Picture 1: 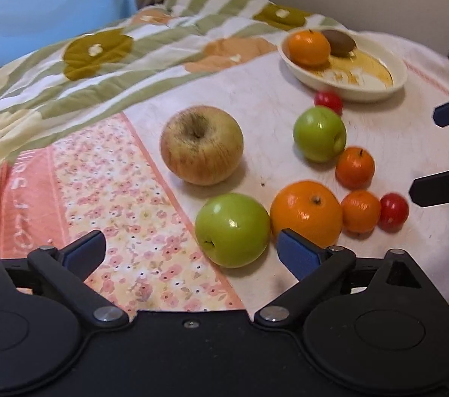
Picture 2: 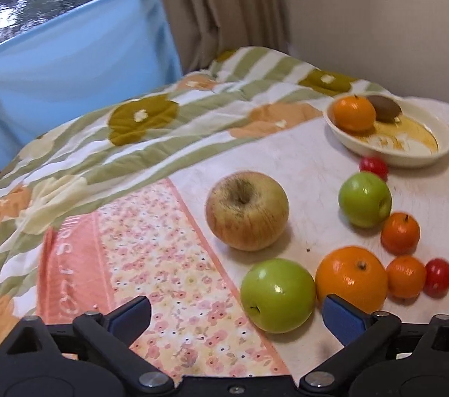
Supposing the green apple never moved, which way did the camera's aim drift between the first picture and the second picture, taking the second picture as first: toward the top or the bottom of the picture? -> the bottom
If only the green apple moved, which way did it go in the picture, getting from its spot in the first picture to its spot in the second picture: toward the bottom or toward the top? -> toward the bottom
